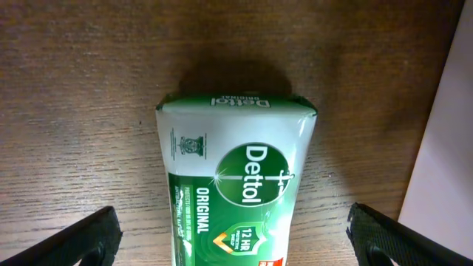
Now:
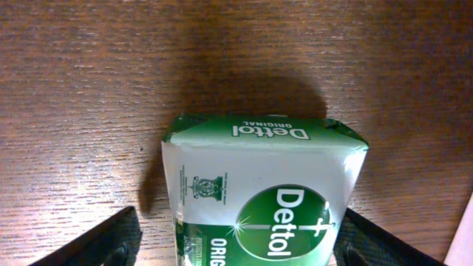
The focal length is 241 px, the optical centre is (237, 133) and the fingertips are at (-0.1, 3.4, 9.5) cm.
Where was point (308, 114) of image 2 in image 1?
[276, 90]
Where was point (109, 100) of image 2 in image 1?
[112, 81]
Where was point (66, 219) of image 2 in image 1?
[78, 185]
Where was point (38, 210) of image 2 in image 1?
[54, 177]
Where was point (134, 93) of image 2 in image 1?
[132, 76]
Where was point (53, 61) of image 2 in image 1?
[66, 50]
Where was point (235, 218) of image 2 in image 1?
[214, 170]
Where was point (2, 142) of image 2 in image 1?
[24, 119]
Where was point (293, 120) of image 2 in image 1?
[262, 95]
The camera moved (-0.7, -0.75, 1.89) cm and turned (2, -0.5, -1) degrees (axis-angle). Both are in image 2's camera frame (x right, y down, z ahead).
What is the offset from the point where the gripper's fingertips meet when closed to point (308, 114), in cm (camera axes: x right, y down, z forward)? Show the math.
Match in image 1: (276, 90)
Lens distortion: small
Corrected for the turn = (276, 90) rotated by (-2, 0.5, 1) degrees = (279, 99)
Shift in x = 279 - 308 = -29 px
Pixels from centre = 279 - 237 = 42 px
Depth = (focal length * move right - pixels from centre * move ahead) / shift = (241 * (-0.7) - 42 * 1.89) / (-29) = (-168.7 - 79.38) / (-29) = -248.08 / (-29) = 8.6 cm
Right of the camera = (x - centre x) * depth / focal length = (308 - 237) * 8.6 / 241 = 2.5 cm
Down from the camera = (y - centre y) * depth / focal length = (114 - 133) * 8.6 / 241 = -0.7 cm
From the fingertips = (right, down, depth) - fingertips = (2.5, -0.7, 8.6) - (-0.1, 3.4, 9.5) = (2.6, -4.1, -0.9) cm
Would closing now pinch that exact spot? no
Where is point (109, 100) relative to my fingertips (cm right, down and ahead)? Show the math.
Match in image 1: (112, 81)
Lens distortion: small
Corrected for the turn = (112, 81) rotated by (-2, 0.5, 1) degrees = (116, 88)
Shift in y = 88 - 100 = -12 px
Pixels from centre = 88 - 133 = -45 px
Depth = (focal length * move down - pixels from centre * move ahead) / shift = (241 * (-0.75) - (-45) * 1.89) / (-12) = (-180.75 - (-85.05)) / (-12) = -95.7 / (-12) = 8.0 cm
Right of the camera = (x - centre x) * depth / focal length = (109 - 237) * 8.0 / 241 = -4.2 cm
Down from the camera = (y - centre y) * depth / focal length = (100 - 133) * 8.0 / 241 = -1.1 cm
From the fingertips = (right, down, depth) - fingertips = (-4.2, -1.1, 8.0) - (-0.1, 3.4, 9.5) = (-4.1, -4.5, -1.5) cm
Would closing now pinch that exact spot? no
